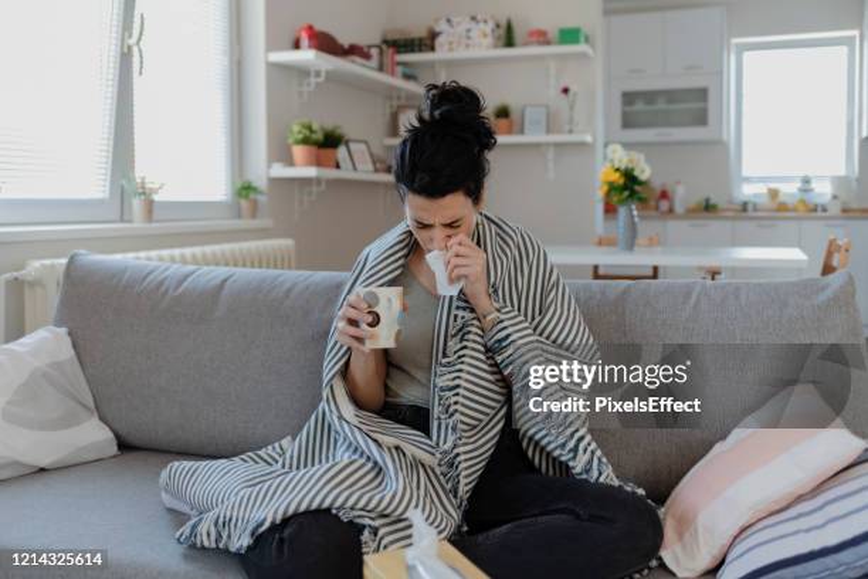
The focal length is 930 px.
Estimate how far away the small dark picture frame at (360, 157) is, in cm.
479.7
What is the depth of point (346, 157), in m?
4.586
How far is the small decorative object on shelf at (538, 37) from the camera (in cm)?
515.2
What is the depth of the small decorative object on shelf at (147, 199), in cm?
339.1
